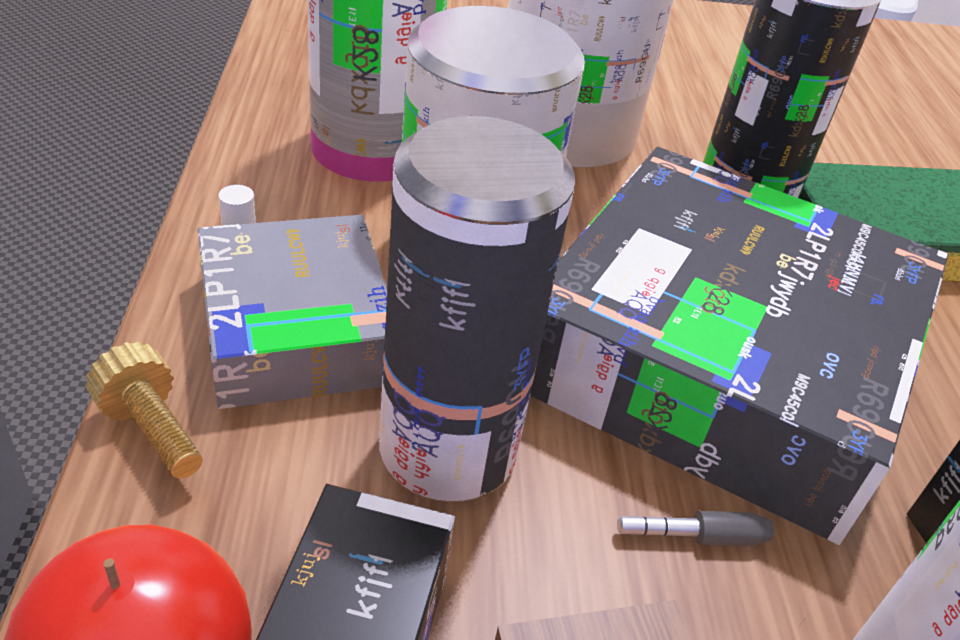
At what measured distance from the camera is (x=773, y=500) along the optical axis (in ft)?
1.115

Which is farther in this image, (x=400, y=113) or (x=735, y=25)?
(x=735, y=25)

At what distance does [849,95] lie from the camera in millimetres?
620

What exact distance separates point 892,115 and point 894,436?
0.365 m

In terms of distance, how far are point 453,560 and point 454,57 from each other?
0.193 meters

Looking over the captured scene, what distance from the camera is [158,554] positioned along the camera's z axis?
239 mm

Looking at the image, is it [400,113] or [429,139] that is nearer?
[429,139]

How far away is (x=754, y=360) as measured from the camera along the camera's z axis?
337 mm

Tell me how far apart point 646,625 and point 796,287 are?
0.175 metres

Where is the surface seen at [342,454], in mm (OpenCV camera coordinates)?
(-52, 51, 343)

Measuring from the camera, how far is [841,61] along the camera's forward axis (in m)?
0.407

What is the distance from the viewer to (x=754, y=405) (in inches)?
12.59

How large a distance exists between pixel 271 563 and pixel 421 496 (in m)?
0.057

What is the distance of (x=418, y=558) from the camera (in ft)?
0.885

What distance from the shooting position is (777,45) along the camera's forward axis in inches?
16.04

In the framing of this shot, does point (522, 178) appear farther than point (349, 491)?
No

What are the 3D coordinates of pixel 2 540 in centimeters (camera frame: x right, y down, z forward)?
(-56.7, 26.2, 106.8)
